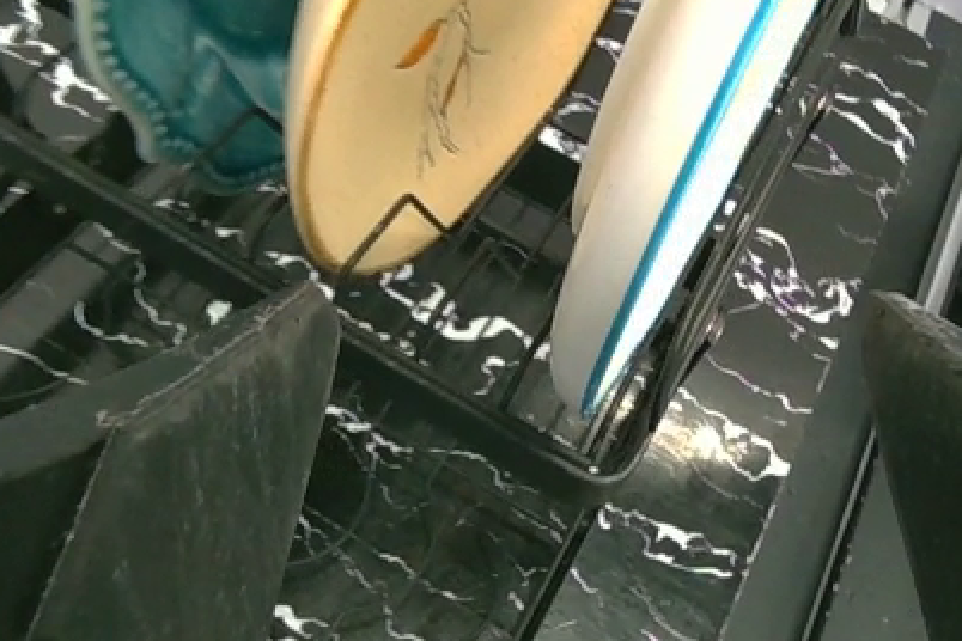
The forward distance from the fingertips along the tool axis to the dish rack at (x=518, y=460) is 0.6 cm.
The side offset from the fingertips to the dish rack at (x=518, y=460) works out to 1.9 cm left.
